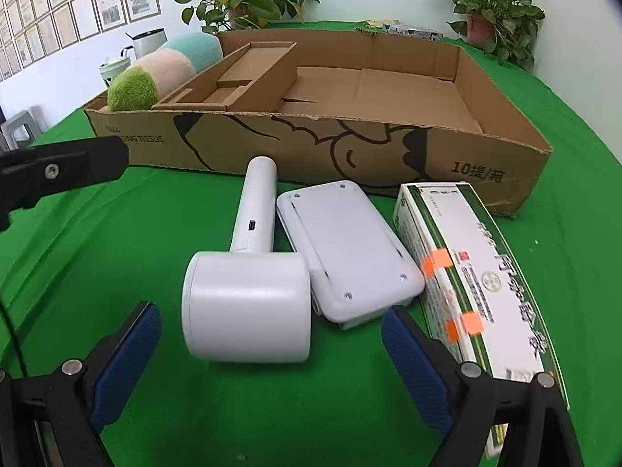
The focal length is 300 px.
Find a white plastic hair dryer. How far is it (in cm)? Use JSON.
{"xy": [246, 297], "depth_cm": 12.1}
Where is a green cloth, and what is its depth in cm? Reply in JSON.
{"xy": [328, 436], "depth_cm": 11.0}
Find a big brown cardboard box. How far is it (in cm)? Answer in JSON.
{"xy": [382, 112], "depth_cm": 31.3}
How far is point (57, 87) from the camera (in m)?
1.60
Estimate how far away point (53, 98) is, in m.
1.69
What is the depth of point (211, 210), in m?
0.23
